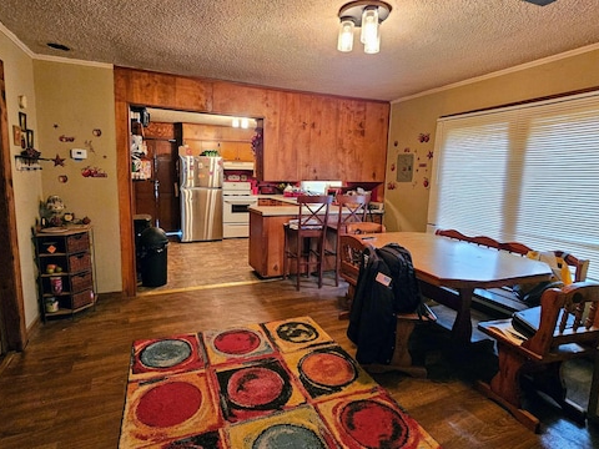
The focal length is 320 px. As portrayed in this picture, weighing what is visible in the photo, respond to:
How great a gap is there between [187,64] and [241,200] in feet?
11.9

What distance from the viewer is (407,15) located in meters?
2.04

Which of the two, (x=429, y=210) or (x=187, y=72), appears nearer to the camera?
(x=187, y=72)

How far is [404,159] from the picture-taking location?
4334 millimetres

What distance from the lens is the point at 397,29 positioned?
2.24 meters

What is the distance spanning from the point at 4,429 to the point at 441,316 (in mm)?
3290

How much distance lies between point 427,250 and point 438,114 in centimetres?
198

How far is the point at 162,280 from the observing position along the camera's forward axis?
367cm

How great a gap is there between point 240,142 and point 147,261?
4.20 meters

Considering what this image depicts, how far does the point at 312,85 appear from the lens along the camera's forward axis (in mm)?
3748

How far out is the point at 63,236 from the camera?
2.67 meters

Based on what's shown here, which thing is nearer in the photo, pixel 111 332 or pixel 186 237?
pixel 111 332

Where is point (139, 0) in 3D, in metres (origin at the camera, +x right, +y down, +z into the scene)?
(-0.94, -1.31, 1.85)

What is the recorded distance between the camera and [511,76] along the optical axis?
3078 millimetres

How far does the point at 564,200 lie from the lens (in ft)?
9.01

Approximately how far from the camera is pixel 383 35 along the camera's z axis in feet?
7.69

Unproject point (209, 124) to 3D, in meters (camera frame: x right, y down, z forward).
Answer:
(-1.89, -2.08, 6.61)

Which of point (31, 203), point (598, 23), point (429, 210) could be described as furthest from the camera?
point (429, 210)

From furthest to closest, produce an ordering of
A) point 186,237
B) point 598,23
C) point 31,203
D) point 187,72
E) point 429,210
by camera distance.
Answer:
point 186,237 → point 429,210 → point 187,72 → point 31,203 → point 598,23

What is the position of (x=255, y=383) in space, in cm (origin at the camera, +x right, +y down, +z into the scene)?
(-28, 99, 200)

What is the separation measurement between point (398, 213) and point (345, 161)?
3.33ft

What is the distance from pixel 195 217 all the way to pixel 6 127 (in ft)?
13.4

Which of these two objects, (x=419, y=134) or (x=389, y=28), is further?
(x=419, y=134)
